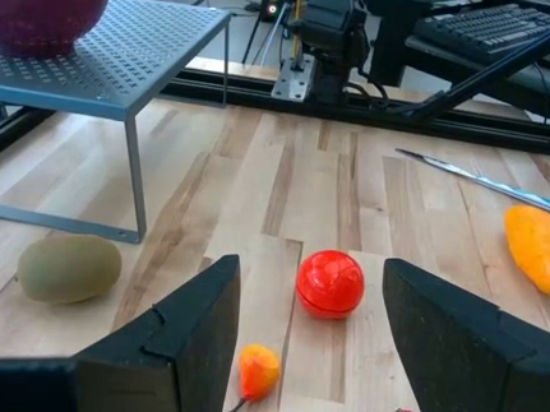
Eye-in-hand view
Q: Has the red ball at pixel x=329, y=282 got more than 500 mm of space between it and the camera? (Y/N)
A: N
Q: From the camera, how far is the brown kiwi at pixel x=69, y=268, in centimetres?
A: Around 29.6 cm
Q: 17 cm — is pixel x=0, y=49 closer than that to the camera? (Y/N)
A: N
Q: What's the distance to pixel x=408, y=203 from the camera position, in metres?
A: Around 0.473 m
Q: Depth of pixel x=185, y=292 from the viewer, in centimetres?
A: Around 8.2 cm
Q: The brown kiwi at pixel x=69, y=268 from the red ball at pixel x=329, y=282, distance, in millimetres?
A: Around 190 mm
